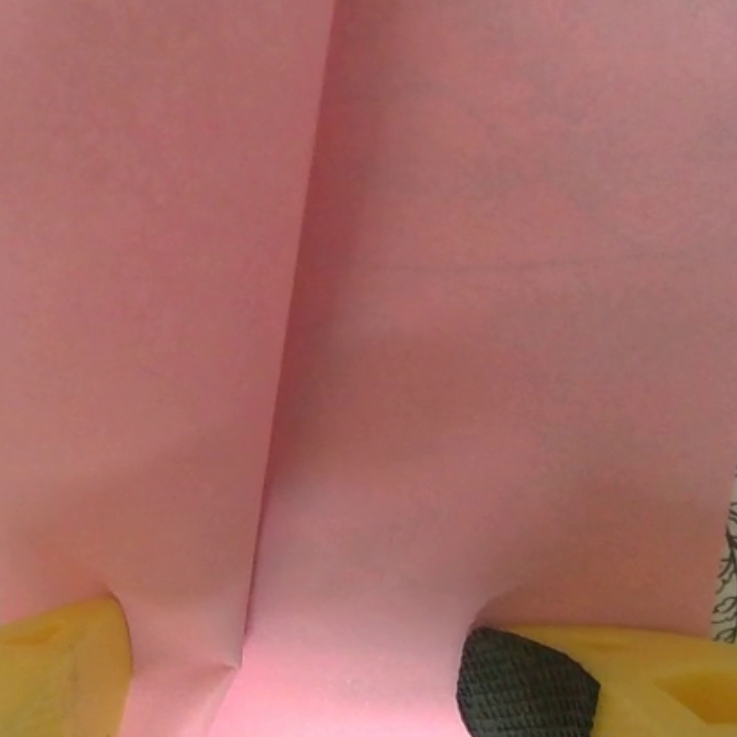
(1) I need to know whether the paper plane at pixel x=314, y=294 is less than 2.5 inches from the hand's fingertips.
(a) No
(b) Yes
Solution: (b) Yes
